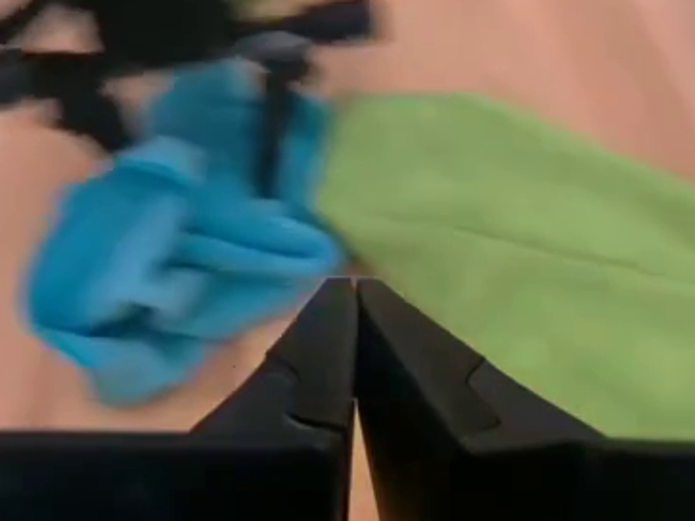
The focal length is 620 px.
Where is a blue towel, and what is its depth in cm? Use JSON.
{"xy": [175, 259], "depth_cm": 26.3}
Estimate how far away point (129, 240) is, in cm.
24.9
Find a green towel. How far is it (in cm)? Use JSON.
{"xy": [669, 309], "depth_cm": 25.1}
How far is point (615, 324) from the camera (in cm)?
24.7
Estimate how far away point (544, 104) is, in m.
0.317
